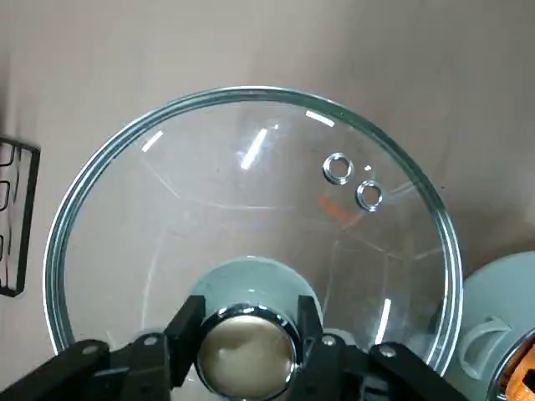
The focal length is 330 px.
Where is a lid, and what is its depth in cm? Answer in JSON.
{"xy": [226, 175], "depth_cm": 20.5}
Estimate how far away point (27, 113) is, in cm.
41.9
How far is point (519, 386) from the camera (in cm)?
34.8
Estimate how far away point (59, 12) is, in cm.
38.9
